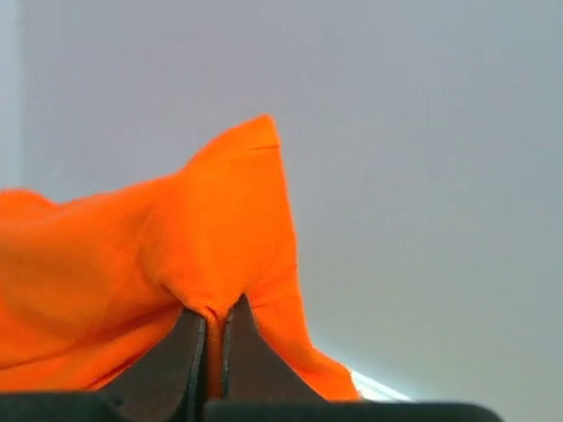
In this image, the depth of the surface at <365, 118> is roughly 410 millimetres.
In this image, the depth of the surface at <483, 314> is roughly 543 millimetres.
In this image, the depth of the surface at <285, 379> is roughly 83 millimetres.
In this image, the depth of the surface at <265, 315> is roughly 138 millimetres.
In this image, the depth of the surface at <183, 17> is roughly 388 millimetres.
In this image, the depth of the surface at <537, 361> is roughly 577 millimetres.
